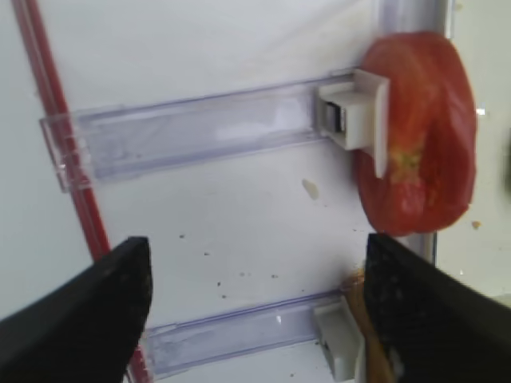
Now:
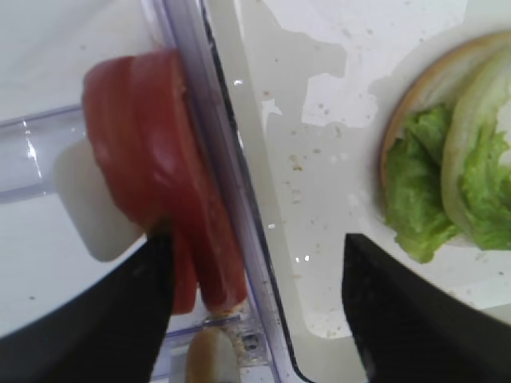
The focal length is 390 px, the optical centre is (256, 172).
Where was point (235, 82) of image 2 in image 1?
hidden
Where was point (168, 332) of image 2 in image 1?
[313, 294]
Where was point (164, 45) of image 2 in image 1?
[381, 38]
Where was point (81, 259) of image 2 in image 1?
[264, 216]
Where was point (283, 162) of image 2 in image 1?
hidden
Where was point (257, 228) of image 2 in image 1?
hidden
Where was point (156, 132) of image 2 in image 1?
[454, 76]
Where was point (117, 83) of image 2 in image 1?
[421, 44]
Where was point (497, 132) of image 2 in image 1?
out of view
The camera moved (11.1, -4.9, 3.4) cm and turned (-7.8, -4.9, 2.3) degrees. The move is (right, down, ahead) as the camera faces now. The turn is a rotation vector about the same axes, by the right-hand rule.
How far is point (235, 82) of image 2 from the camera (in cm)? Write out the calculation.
Match in image 1: hidden, so can't triangulate
Estimated depth ≈ 15.5 cm
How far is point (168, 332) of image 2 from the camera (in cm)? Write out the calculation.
Match in image 1: (313, 294)
Lens distortion: small
With the camera's turn undone = (313, 294) rotated by (7.8, 4.9, -2.3) degrees = (349, 236)
Disparity in x = 349 - 168 = 181 px
Pixels from centre = 349 - 256 = 93 px
Depth = (focal length * move right - pixels from centre * move ahead) / disparity = (390 * 11.1 - 93 * 3.4) / 181 = (4329 - 316.2) / 181 = 4012.8 / 181 = 22.2 cm
